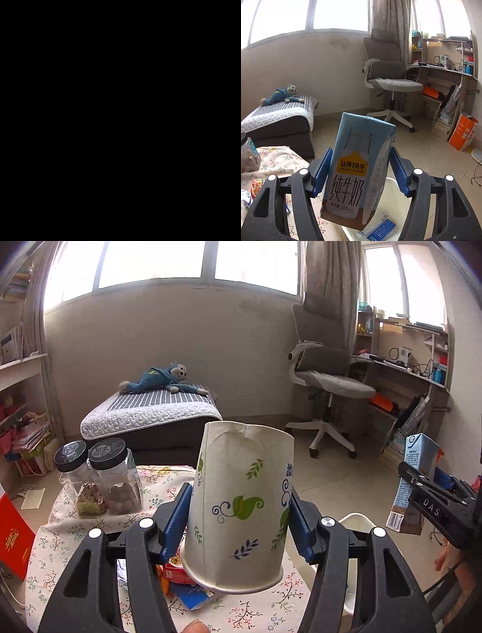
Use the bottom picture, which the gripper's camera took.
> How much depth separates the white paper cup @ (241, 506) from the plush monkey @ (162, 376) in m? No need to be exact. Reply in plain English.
0.76 m, approximately.
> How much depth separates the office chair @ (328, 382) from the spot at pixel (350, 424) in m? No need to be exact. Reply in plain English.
0.47 m, approximately.
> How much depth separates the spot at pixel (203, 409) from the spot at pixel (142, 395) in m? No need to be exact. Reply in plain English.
0.13 m, approximately.
